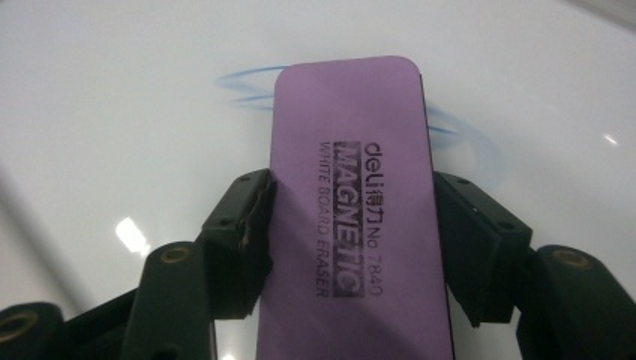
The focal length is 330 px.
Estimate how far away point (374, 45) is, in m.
0.152
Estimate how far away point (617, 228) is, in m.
0.115
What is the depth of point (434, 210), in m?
0.082
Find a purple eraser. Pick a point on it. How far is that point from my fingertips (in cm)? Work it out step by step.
Where the fingertips would meet: at (343, 198), depth ≈ 11.2 cm
Purple eraser: at (354, 305), depth ≈ 7.7 cm
Forward = object depth - fingertip depth = 7.7 - 11.2 = -3.5 cm
Right of the fingertips ≈ 0.0 cm
Down from the fingertips ≈ 2.3 cm
Distance = √(forward² + right² + down²) = √((-3.5)² + 0.0² + 2.3²) = 4.2 cm
